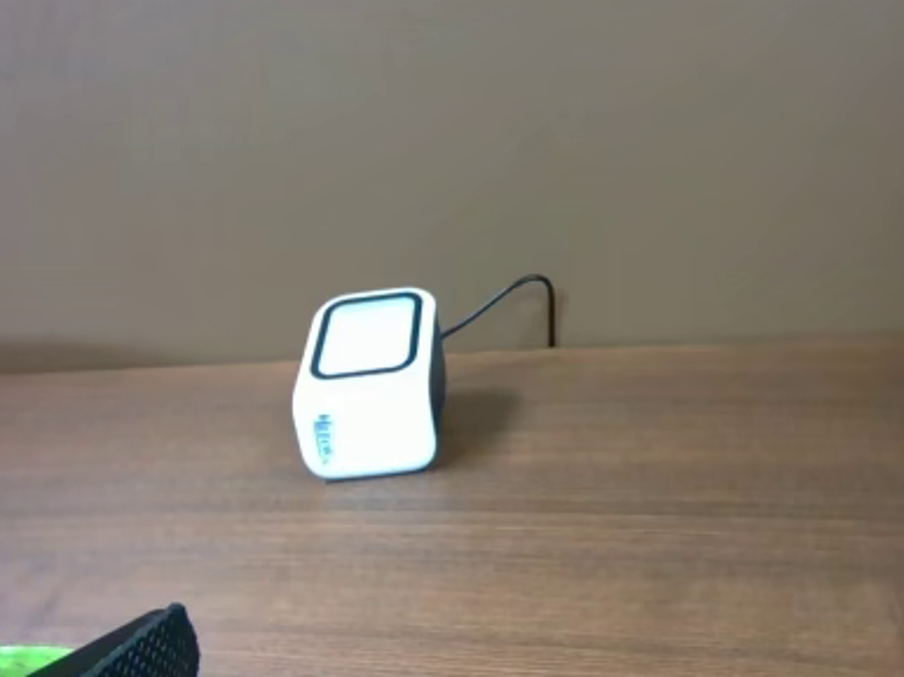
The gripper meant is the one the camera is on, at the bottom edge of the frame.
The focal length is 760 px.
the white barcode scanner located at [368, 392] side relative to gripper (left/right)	left
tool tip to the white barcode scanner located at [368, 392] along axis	14.1 in
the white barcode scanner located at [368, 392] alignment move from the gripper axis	left: 4.9 in, down: 5.5 in
